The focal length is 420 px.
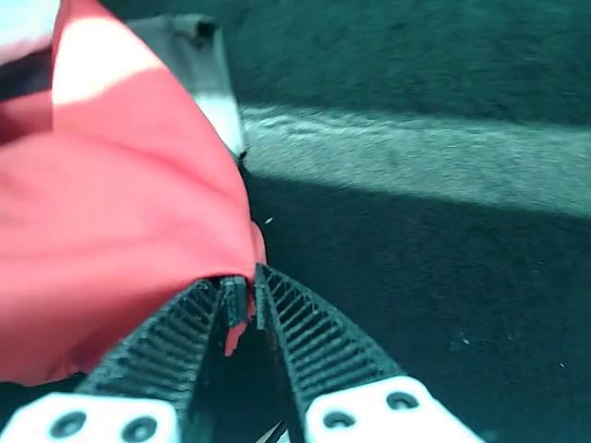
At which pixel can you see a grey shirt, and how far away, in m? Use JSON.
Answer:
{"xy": [208, 83], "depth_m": 0.269}

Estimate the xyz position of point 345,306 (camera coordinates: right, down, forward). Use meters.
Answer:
(0.042, 0.064, 0.290)

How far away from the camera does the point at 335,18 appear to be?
0.885 ft

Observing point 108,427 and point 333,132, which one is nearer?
point 108,427

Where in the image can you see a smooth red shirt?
(121, 204)

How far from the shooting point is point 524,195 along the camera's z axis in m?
0.28

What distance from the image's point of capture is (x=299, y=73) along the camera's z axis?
27.4 centimetres

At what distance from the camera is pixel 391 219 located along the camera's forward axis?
28.4 cm

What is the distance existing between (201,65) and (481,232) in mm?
214

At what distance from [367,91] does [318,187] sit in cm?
7.0

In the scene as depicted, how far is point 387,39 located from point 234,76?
0.332 ft

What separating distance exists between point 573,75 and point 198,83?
0.789 ft

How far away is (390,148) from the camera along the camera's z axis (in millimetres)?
278

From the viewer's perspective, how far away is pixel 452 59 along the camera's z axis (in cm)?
27.1

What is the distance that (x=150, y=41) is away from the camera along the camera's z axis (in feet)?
0.86

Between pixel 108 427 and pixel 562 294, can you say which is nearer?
pixel 108 427

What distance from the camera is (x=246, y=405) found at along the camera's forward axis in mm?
295

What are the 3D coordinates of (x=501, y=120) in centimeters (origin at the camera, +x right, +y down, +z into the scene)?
(14.1, -6.1, 27.4)

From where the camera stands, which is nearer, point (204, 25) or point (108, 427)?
point (108, 427)
